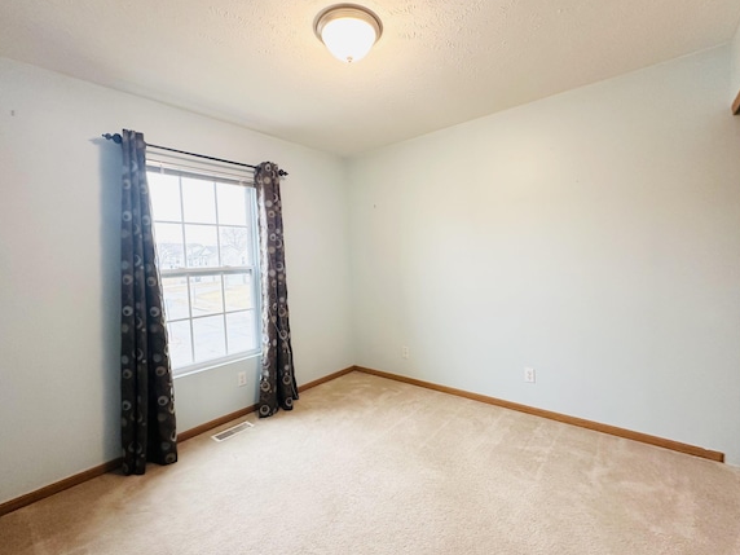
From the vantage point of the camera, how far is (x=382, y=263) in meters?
3.70

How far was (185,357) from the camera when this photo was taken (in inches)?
107

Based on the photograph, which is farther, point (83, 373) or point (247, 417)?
point (247, 417)

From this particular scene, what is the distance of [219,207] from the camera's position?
289cm

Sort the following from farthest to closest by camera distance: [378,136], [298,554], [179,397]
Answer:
[378,136] → [179,397] → [298,554]

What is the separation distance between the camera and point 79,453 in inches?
85.6

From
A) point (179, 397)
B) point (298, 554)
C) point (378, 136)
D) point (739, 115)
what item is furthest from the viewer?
point (378, 136)

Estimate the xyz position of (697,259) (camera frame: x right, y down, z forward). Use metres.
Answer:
(2.01, -0.11, 2.00)

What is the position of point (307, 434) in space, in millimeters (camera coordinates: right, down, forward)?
(-466, 1182, 2609)

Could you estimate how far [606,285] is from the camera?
2331mm

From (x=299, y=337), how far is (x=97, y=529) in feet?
6.34

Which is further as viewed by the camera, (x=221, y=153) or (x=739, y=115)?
(x=221, y=153)

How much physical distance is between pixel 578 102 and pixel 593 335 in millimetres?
1674

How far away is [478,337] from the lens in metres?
3.00

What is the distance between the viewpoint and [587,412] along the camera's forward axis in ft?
8.03

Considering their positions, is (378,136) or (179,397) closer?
(179,397)

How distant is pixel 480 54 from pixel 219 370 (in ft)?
9.55

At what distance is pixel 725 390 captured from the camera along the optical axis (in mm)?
1952

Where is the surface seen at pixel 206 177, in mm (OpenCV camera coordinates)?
(-1292, -794, 2766)

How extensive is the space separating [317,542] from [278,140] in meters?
3.10

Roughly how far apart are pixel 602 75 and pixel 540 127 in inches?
18.6

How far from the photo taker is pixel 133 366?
226 centimetres

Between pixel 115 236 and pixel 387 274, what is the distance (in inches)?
91.0
